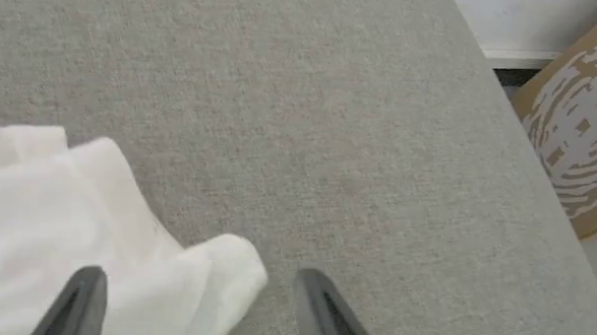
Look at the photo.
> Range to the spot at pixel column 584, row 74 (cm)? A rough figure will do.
I'd estimate 66 cm.
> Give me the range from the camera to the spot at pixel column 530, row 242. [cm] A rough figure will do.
That's 24 cm.
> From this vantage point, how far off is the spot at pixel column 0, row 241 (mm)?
127 mm from the camera.
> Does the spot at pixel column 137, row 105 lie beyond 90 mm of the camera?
yes
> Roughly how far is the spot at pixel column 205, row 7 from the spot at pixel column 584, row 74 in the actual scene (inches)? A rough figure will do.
It comes to 22 in.
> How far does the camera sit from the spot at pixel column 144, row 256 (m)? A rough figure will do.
Depth: 0.15 m.
